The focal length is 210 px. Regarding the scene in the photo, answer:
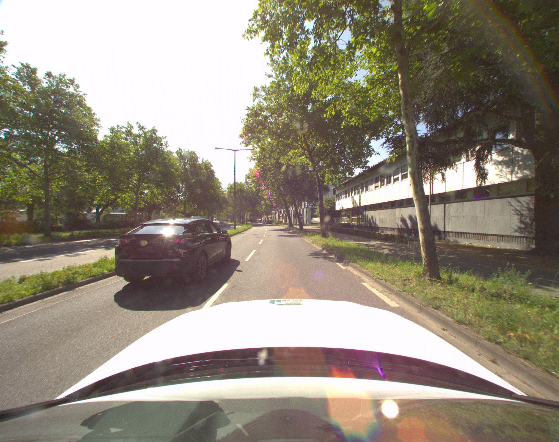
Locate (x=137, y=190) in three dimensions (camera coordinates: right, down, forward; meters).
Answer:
(-20.75, -4.06, 29.81)

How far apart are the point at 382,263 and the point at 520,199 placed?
1114 cm

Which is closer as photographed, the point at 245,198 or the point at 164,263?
the point at 164,263

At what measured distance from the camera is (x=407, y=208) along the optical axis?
2176 centimetres

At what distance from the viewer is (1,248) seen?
12.6 meters

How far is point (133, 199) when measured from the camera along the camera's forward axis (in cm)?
3232

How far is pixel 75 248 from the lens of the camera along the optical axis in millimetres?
12052

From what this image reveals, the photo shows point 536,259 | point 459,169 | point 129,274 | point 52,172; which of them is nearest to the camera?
point 129,274

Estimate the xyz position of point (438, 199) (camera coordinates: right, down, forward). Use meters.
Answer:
(13.13, -1.67, 17.75)

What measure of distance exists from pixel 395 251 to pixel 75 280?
12080 mm

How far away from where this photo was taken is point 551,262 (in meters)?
7.47

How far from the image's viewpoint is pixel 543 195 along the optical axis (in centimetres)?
704

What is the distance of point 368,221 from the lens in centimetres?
3096

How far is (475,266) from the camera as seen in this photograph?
23.7ft

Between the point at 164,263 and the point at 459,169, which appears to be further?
the point at 459,169

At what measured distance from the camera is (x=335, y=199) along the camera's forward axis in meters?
52.5

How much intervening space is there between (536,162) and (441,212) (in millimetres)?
11252

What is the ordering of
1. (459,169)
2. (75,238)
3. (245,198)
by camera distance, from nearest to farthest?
(459,169) → (75,238) → (245,198)

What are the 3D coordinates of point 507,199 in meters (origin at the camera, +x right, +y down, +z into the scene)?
(13.26, -1.18, 12.36)

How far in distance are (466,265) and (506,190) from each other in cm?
938

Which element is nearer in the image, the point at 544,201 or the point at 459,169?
the point at 544,201

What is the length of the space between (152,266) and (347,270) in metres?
5.22

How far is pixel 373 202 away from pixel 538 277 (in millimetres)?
23482
